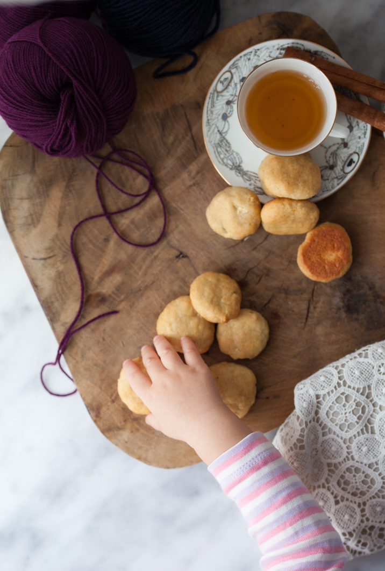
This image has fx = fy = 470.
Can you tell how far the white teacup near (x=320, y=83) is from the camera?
39.0 centimetres.

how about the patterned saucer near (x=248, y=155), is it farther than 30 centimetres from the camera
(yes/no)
Yes.

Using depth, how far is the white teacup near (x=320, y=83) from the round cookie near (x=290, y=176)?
8.0 centimetres.

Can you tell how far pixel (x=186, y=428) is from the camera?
38.2 centimetres.

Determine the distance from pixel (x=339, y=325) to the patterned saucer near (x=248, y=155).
17.5 centimetres.

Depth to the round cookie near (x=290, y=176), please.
39.6 centimetres.

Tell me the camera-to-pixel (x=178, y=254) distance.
43.5 centimetres.

